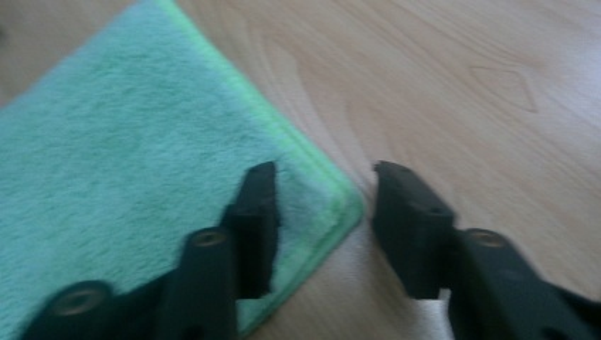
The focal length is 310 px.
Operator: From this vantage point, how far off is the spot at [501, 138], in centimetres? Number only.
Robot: 11.9
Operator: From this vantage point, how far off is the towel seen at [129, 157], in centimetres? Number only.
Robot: 10.3
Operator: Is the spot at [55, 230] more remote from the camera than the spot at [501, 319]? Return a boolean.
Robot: true
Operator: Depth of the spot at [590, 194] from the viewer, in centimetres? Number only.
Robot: 10.9
